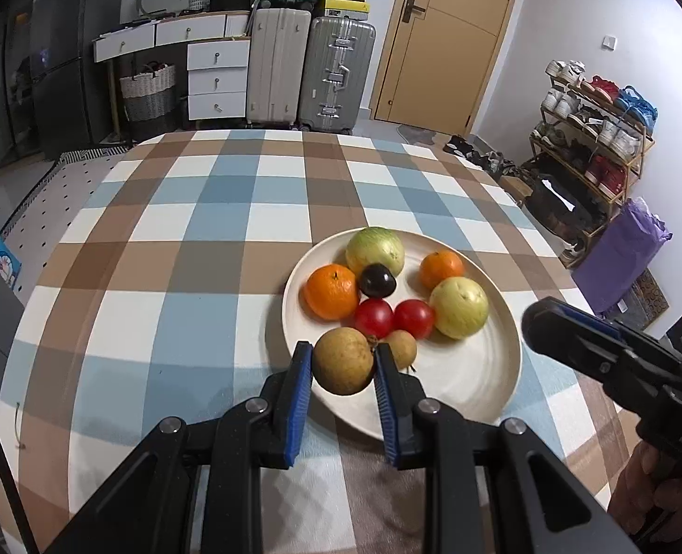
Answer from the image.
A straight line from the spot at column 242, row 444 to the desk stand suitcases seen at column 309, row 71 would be 67 inches long.
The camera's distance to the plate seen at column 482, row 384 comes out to 8 inches.
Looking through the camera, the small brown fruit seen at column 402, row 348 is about 7 inches away.
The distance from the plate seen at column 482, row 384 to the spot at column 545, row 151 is 73 inches.
